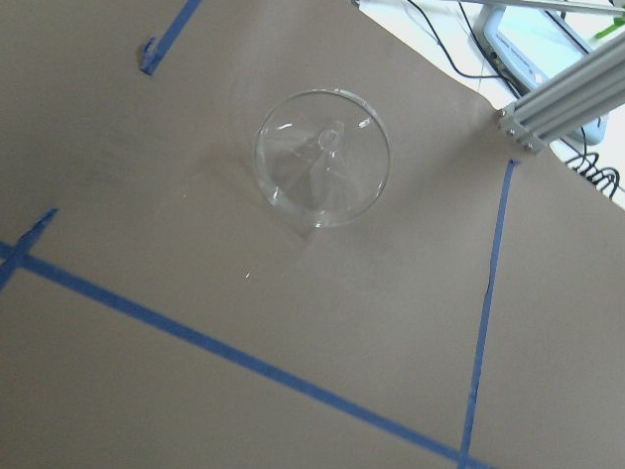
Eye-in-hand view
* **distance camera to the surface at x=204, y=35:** 42 cm
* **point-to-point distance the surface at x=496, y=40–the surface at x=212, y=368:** 70 cm
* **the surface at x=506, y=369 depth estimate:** 47 cm
